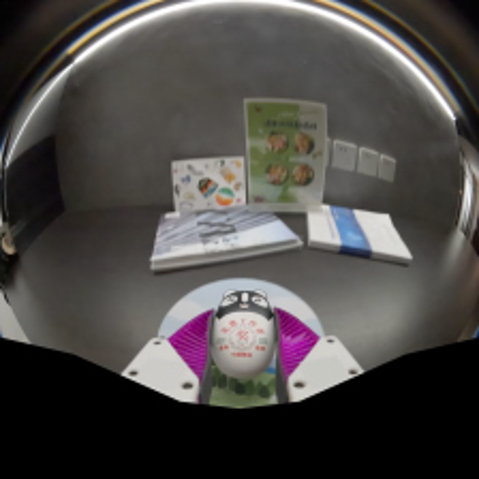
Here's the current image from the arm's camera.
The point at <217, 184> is 7.9 centimeters above the work surface.
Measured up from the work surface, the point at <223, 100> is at 33.5 centimeters.
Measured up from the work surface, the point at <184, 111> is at 30.9 centimeters.
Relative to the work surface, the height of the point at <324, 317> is 0.0 centimeters.
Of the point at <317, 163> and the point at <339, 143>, the point at <339, 143> is higher.
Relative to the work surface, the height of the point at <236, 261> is 0.0 centimeters.
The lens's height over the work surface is 22.4 centimeters.
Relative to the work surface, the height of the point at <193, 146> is 19.1 centimeters.
